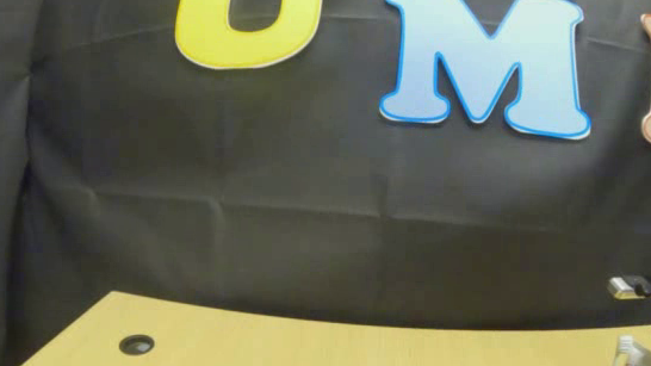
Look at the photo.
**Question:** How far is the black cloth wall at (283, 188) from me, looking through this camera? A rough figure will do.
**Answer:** 72 centimetres

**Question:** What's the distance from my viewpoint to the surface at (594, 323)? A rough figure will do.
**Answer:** 64 centimetres

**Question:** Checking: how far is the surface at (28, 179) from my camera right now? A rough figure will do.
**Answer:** 82 centimetres

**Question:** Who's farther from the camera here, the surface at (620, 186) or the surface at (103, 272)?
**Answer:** the surface at (103, 272)

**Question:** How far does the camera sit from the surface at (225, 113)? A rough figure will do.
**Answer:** 72 centimetres

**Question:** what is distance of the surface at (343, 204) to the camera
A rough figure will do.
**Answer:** 70 centimetres

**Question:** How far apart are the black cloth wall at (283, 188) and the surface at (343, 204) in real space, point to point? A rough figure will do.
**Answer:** 12 centimetres

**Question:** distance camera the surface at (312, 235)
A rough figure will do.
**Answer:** 72 centimetres

